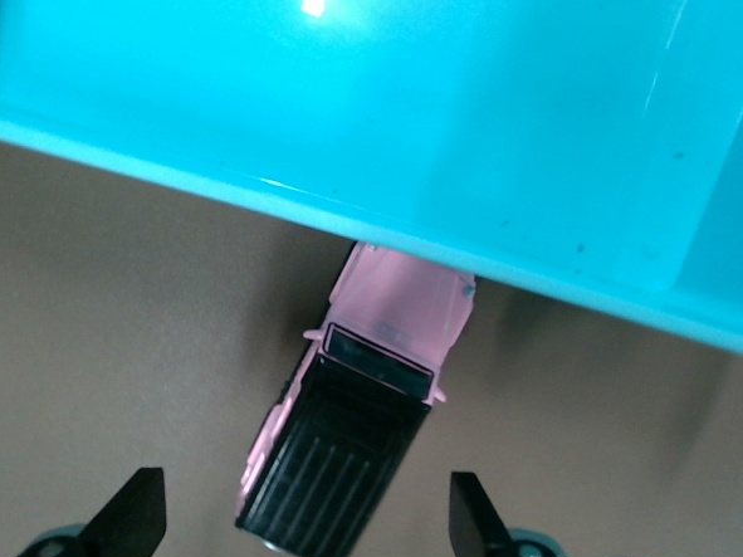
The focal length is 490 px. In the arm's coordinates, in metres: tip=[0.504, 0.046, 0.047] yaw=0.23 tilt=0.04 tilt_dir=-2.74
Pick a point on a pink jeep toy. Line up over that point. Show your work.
Pink jeep toy: at (353, 414)
Going straight down, the gripper lands at: (313, 471)
Error right in the picture: about 0.015 m
Error up in the picture: about 0.020 m
Picture right, in the arm's axes = (cos(yaw), sin(yaw)) = (cos(0.23), sin(0.23)) = (0.974, 0.228)
Picture up, in the arm's axes = (-sin(yaw), cos(yaw)) = (-0.228, 0.974)
Move = error right * picture right + error up * picture up = 0.015 * (0.974, 0.228) + 0.020 * (-0.228, 0.974) = (0.010, 0.023) m
New position = tip + move = (0.504, 0.046) + (0.010, 0.023) = (0.514, 0.069) m
Length of the move = sqrt(0.010^2 + 0.023^2) = 0.025 m
Lined up already (within 0.02 m)? 0.025 >= 0.02, so no
